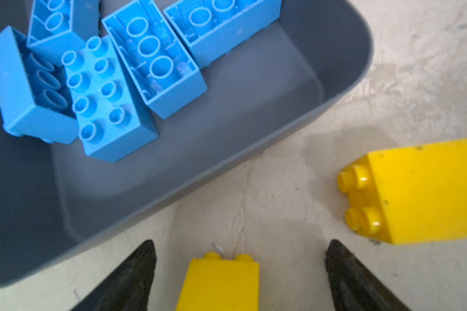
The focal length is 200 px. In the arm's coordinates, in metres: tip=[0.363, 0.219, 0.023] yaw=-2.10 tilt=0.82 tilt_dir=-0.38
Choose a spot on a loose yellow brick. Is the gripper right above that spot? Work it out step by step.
Loose yellow brick: pixel (218, 289)
Going straight down, the gripper lands at: (239, 258)
Gap right in the image: about -0.007 m
Gap up in the image: about -0.009 m
Image right, in the arm's axes = (cos(yaw), sin(yaw)) = (cos(-2.10), sin(-2.10)) = (-0.505, -0.863)
Image up, in the arm's axes = (-sin(yaw), cos(yaw)) = (0.863, -0.505)
Move = gap right * image right + gap up * image up = -0.007 * (-0.505, -0.863) + (-0.009) * (0.863, -0.505) = (-0.004, 0.011) m
Target = tip + move = (0.363, 0.219) + (-0.004, 0.011) = (0.359, 0.230) m
Length of the move = sqrt((-0.004)^2 + 0.011^2) = 0.012 m
Lined up (within 0.02 m)? 0.012 < 0.02, so yes
